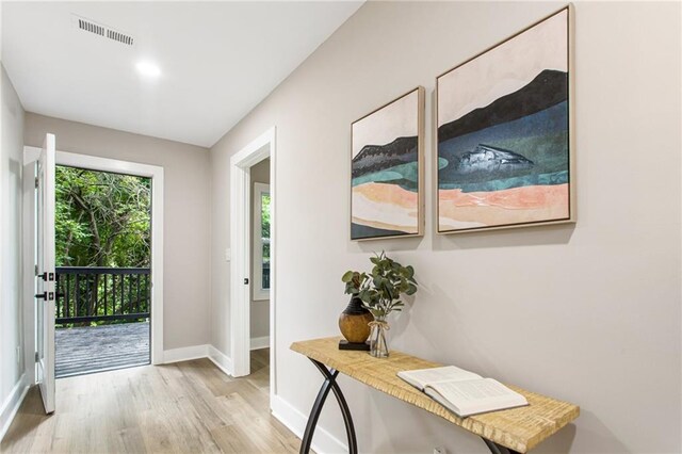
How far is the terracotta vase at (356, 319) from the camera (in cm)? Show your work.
Edge pixels: (355, 295), (355, 343)
Real span ≈ 21.4 cm
Span in pixels = 343 - 295 = 48 px
Focal length ≈ 370 px
Depth = focal length × real span / span in pixels = 370 × 21.4 / 48 = 165.0 cm
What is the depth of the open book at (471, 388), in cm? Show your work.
Edge pixels: (398, 371), (512, 408)
Real span ≈ 34.7 cm
Span in pixels = √((512 - 398)² + (408 - 371)²) = 120 px
Depth = focal length × real span / span in pixels = 370 × 34.7 / 120 = 107.0 cm
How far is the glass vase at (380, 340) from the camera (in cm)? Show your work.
Edge pixels: (378, 319), (379, 358)
Real span ≈ 16.3 cm
Span in pixels = √((379 - 378)² + (358 - 319)²) = 39 px
Depth = focal length × real span / span in pixels = 370 × 16.3 / 39 = 154.6 cm
